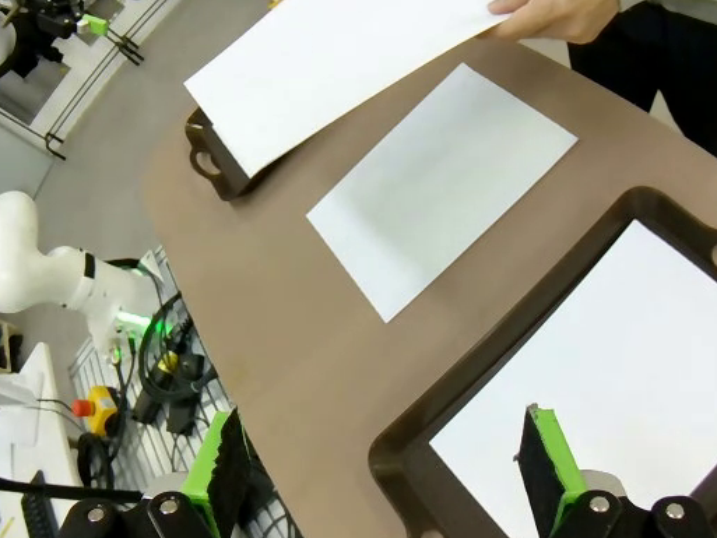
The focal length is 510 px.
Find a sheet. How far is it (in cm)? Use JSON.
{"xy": [470, 148], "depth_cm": 58.1}
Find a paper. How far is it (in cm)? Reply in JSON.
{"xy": [653, 368], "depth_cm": 39.5}
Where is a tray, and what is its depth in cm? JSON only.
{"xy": [429, 500], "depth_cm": 45.1}
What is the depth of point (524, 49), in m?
0.595
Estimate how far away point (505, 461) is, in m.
0.432
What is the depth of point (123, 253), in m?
2.585
